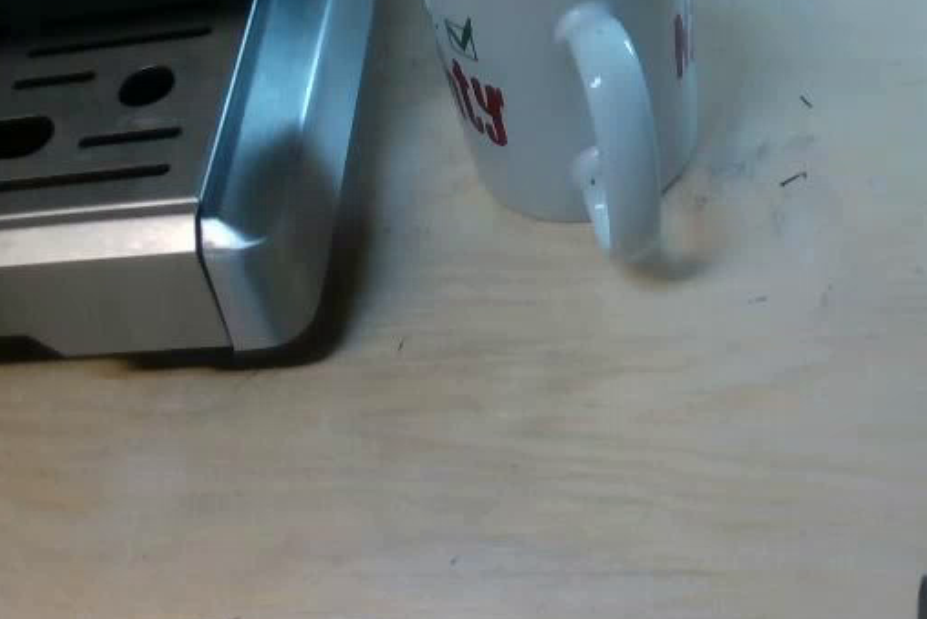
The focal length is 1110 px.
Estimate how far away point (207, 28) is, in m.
0.375
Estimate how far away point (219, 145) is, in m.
0.343
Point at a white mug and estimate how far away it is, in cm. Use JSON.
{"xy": [546, 90], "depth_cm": 33.2}
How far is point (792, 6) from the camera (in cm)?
42.4
